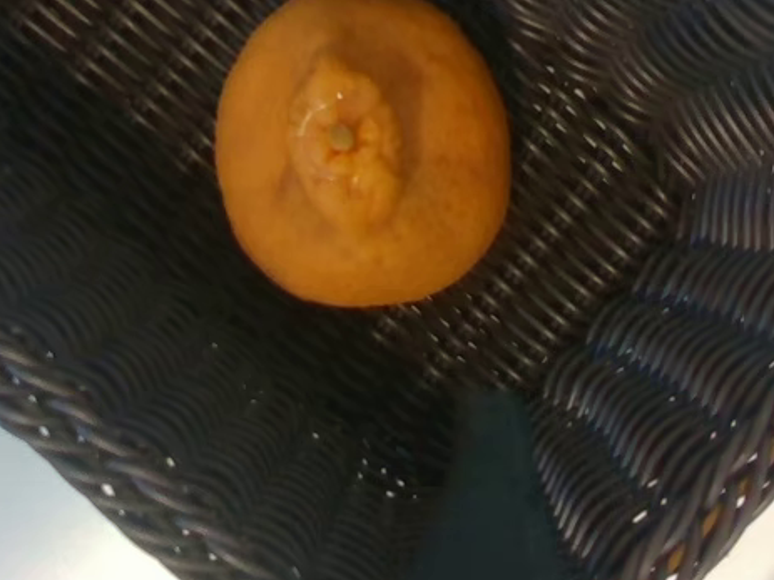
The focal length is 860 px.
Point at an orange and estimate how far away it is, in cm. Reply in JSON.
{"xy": [363, 141], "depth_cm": 24.1}
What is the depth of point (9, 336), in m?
0.242
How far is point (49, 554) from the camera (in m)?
0.315
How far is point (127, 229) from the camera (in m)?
0.318
